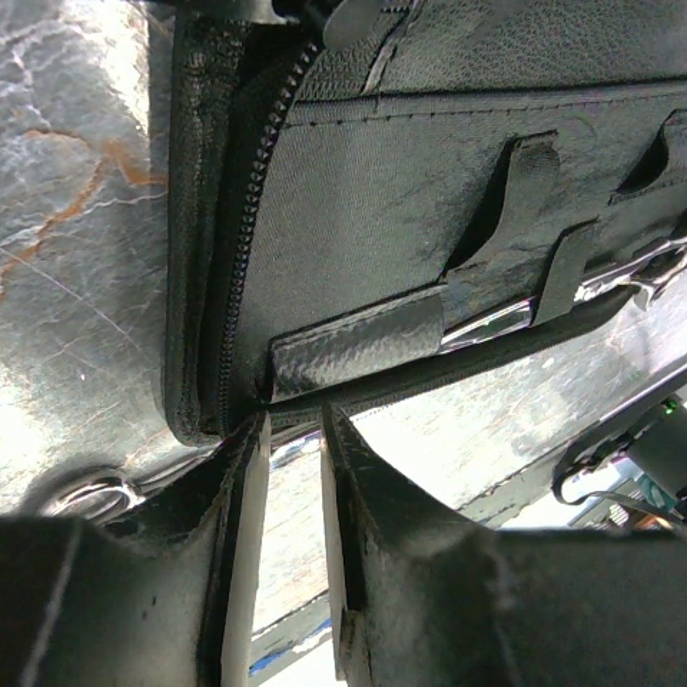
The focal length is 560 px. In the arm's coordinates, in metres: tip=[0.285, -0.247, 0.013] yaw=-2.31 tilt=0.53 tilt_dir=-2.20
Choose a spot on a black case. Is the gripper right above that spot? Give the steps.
Black case: at (384, 189)
Where the gripper would land: (289, 414)
Gap right in the image ≈ 0.024 m
Gap up in the image ≈ 0.060 m
Image right, in the arm's axes = (cos(yaw), sin(yaw)) = (cos(-2.31), sin(-2.31)) = (-0.674, -0.739)
Image up, in the arm's axes = (-sin(yaw), cos(yaw)) = (0.739, -0.674)
Move = gap right × image right + gap up × image up = 0.024 × (-0.674, -0.739) + 0.060 × (0.739, -0.674) = (0.028, -0.058) m
Goal = tip + move = (0.285, -0.247) + (0.028, -0.058) = (0.313, -0.305) m
Length of the move = √(0.028² + (-0.058)²) = 0.064 m
Lined up (within 0.02 m)? 0.064 ≥ 0.02, so no
